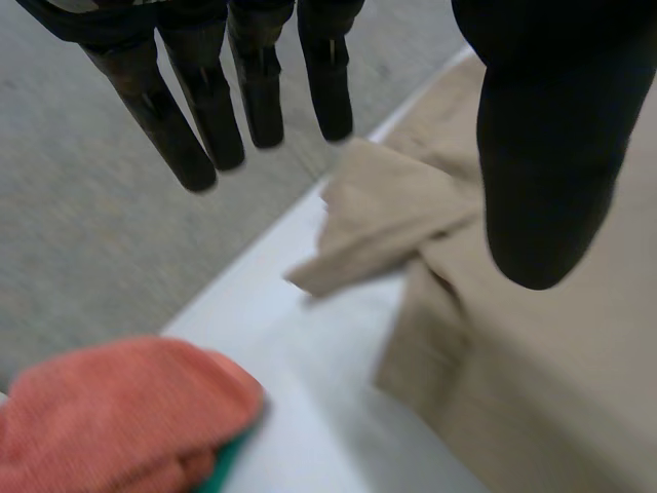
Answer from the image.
### How far off is the orange cloth @ <114, 412> from whoever took this picture? I need it in cm.
Somewhere near 25.8 cm.

### Checking: how far is the point at <278, 185> from my camera right now? I need it in cm.
65.3 cm, roughly.

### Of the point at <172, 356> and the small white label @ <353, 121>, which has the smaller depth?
I can't spot any small white label.

### Tell me if the white table @ <309, 359> is beyond 50 cm from the camera. (Y/N)
N

### Could you estimate how far the point at <450, 22> is from the camera? I need it in cm.
Looks like 73.6 cm.

